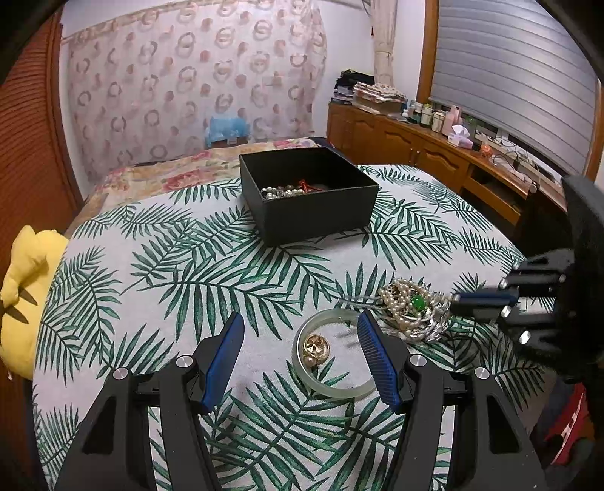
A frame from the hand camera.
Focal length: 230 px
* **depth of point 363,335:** 109 mm.
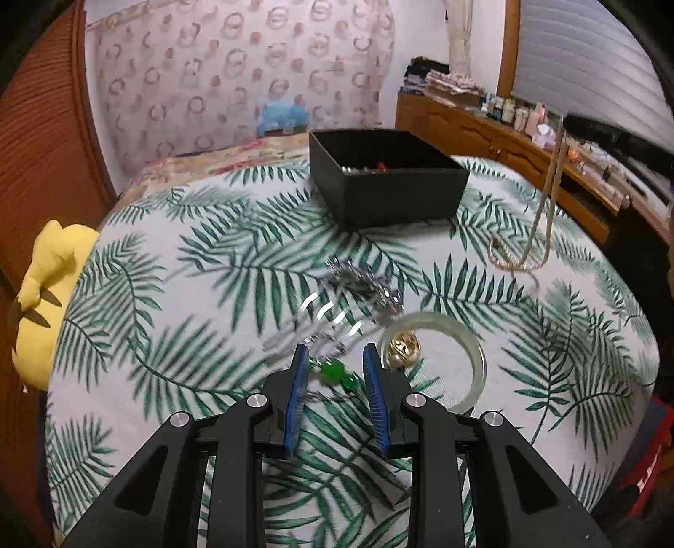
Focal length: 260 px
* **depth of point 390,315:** 169 mm.
